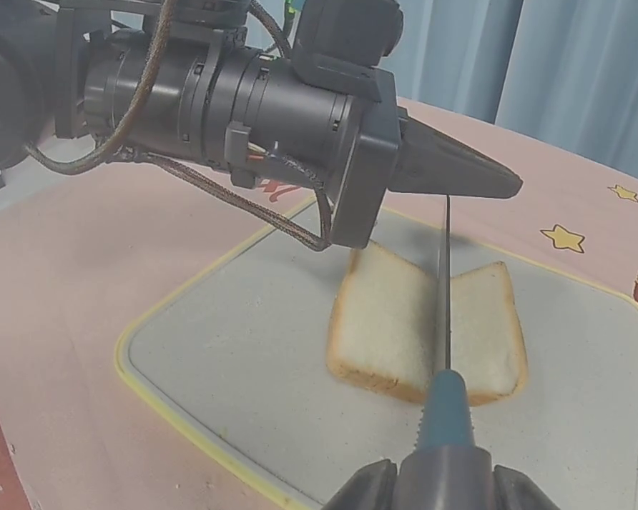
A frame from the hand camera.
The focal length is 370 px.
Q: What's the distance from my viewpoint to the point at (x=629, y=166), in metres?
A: 0.689 metres
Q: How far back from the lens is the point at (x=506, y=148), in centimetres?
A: 38.9 centimetres
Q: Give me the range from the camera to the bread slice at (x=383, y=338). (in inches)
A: 6.5 inches
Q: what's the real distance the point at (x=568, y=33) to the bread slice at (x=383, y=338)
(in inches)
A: 36.4 inches
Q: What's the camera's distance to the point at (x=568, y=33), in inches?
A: 26.2 inches
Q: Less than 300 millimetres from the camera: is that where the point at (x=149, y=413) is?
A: yes
